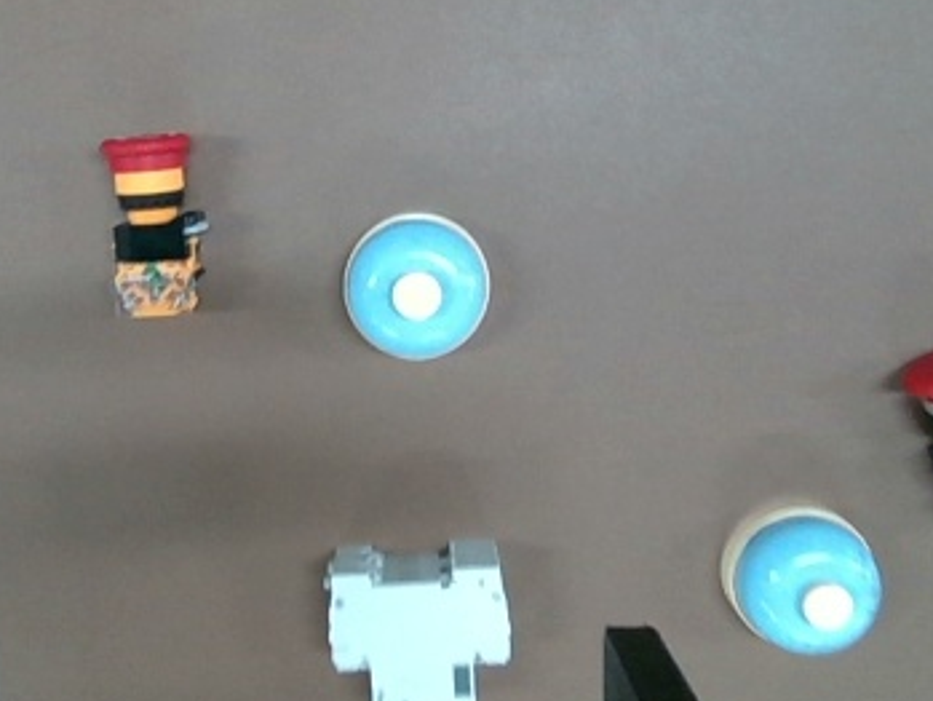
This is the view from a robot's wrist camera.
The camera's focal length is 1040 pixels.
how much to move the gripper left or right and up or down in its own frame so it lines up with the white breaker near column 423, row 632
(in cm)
3.8 to the right, 12.7 down

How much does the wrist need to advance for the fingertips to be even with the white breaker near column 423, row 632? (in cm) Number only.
26.6

